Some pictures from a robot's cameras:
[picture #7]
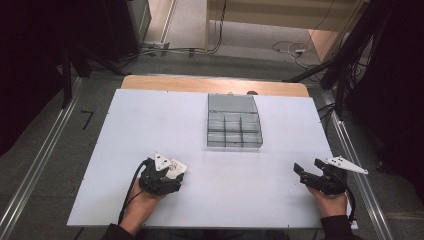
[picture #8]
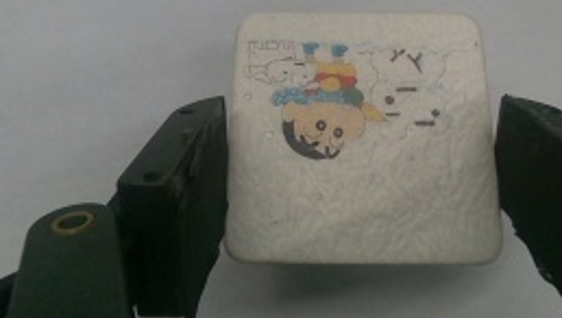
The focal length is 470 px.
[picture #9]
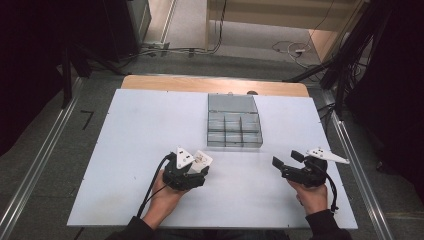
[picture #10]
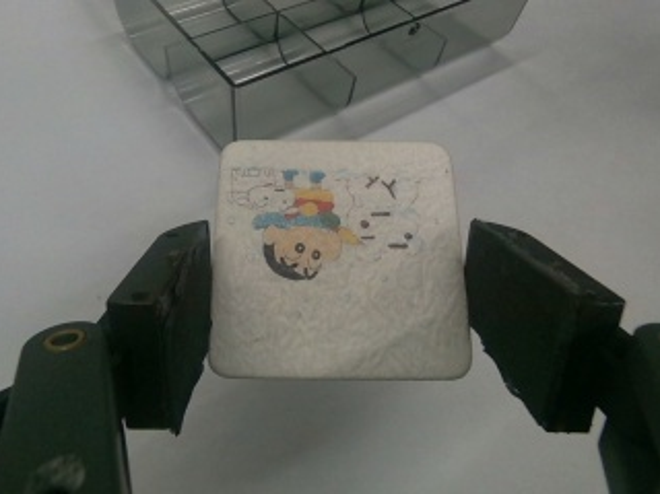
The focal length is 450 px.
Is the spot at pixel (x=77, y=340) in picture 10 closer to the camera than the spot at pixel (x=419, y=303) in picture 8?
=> Yes.
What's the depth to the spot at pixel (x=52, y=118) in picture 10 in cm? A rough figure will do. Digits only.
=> 20
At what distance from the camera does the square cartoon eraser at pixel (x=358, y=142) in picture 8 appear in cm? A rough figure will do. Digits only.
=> 9
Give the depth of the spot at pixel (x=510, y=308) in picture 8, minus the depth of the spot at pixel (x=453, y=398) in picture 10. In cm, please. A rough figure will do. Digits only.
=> -4
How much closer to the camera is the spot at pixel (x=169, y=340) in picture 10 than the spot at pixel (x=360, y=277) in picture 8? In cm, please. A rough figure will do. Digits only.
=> 5
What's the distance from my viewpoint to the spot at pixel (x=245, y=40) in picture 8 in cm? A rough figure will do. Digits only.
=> 10
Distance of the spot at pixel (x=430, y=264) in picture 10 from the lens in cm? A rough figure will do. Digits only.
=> 9
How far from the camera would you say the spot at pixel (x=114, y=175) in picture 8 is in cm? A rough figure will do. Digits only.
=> 13
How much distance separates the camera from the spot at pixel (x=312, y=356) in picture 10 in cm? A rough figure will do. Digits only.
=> 9
